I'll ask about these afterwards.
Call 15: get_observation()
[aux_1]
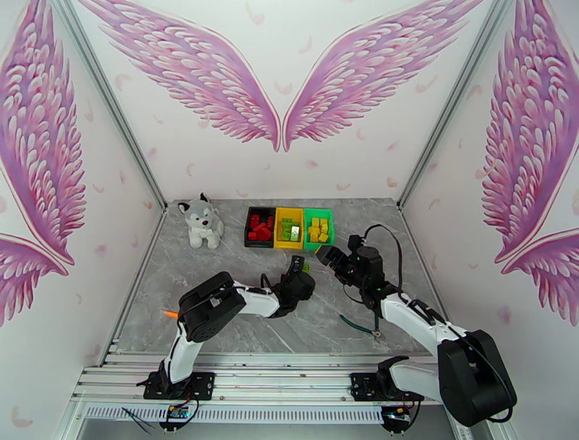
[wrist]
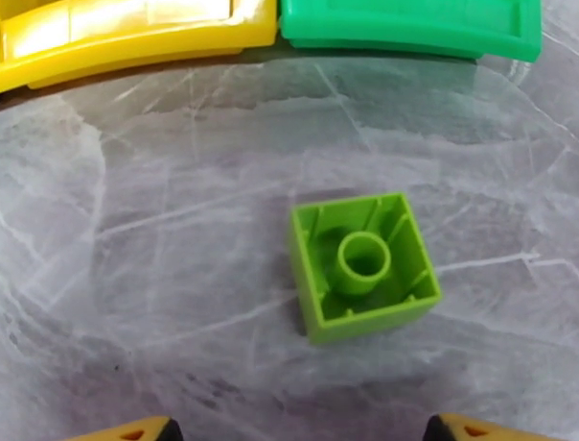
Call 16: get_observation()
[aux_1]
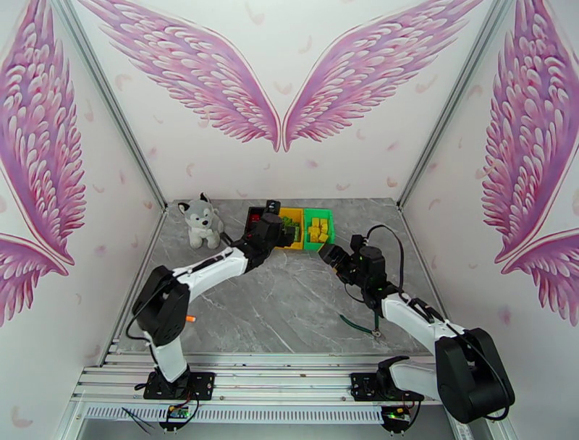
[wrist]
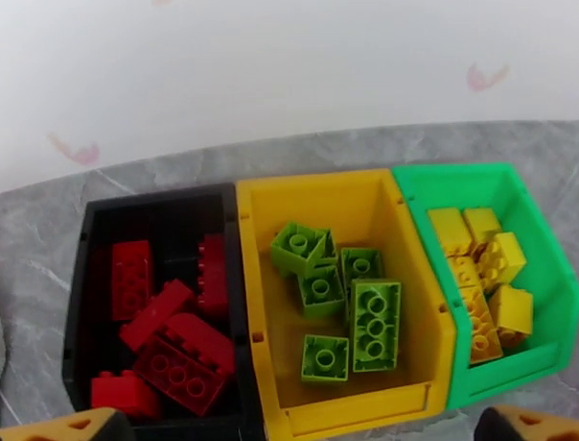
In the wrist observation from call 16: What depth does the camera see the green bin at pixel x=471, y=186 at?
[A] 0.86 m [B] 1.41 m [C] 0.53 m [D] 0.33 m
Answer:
[D]
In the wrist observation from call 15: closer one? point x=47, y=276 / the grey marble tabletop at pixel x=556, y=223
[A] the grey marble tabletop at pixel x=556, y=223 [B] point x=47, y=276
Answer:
[B]
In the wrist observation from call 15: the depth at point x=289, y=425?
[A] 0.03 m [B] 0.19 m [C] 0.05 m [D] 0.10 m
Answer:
[D]
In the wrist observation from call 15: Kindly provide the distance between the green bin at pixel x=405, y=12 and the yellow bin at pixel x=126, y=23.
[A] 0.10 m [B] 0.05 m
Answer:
[A]
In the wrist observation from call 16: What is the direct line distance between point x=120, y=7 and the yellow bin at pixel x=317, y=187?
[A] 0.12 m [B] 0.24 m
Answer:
[B]
